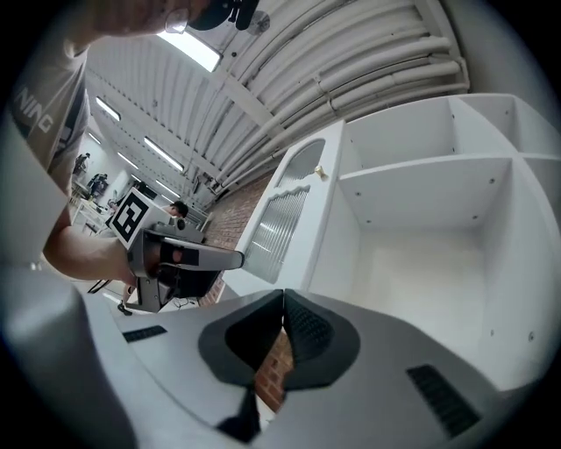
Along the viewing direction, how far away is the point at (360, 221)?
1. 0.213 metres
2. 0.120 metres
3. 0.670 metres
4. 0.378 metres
4
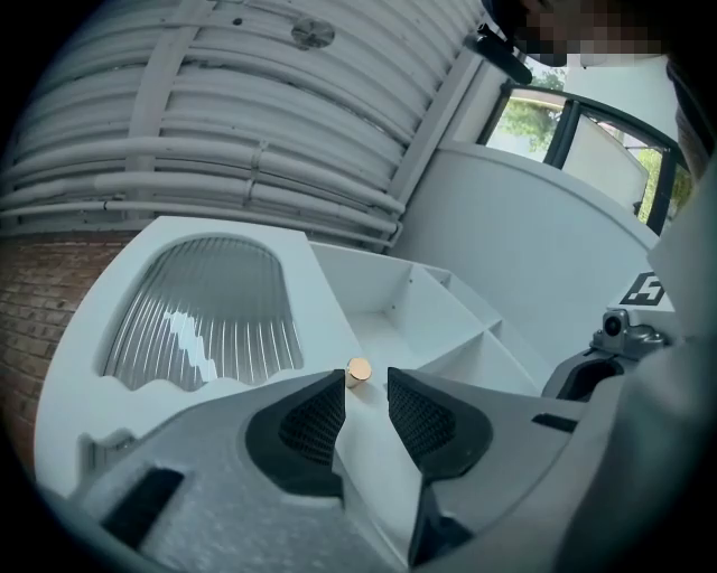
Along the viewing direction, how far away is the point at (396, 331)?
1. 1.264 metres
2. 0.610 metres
2
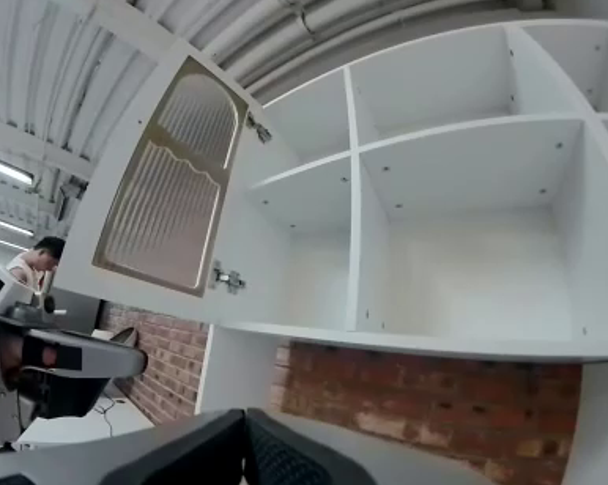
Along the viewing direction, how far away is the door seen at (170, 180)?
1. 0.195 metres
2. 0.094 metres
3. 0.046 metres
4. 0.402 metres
4
